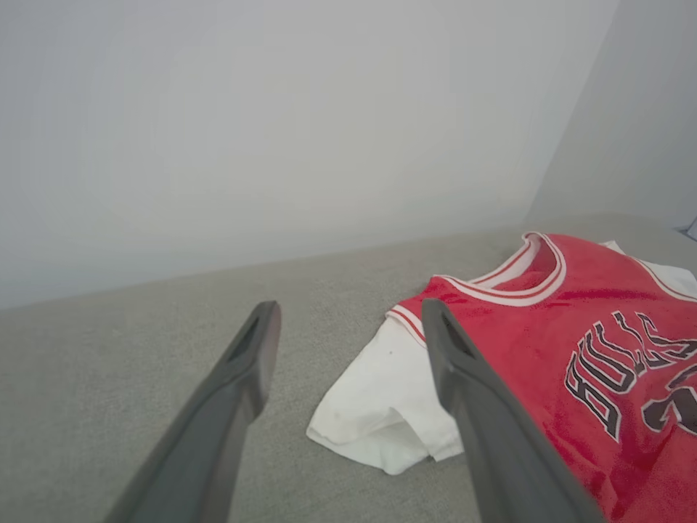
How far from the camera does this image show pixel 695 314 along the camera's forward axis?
348 millimetres

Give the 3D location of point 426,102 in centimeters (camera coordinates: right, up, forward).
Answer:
(10.6, 21.7, 47.8)

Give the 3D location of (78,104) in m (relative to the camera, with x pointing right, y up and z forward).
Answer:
(-0.257, 0.149, 0.332)

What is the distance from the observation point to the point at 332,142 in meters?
0.46

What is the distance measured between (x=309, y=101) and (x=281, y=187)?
113mm

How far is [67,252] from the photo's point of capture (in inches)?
16.18

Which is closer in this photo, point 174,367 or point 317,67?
point 174,367

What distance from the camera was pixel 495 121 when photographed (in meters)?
0.54

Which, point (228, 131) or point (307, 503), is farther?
point (228, 131)

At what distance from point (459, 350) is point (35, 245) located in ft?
1.60

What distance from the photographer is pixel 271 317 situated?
0.10m

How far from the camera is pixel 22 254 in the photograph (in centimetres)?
39.4

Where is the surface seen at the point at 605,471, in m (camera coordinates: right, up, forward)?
(0.165, -0.136, 0.224)

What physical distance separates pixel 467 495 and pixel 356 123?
40.5cm

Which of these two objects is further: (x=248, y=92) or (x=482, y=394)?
(x=248, y=92)

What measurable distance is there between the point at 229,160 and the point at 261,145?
4.0cm

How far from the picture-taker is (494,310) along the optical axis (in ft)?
1.09

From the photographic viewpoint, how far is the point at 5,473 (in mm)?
213

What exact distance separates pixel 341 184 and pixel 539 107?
0.35 meters

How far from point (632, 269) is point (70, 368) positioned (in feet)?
1.78

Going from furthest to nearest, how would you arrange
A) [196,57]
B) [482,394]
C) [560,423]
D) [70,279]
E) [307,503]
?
[70,279], [196,57], [560,423], [307,503], [482,394]

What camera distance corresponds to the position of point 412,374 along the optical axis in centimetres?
27.0

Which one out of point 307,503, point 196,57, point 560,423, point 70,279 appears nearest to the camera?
point 307,503
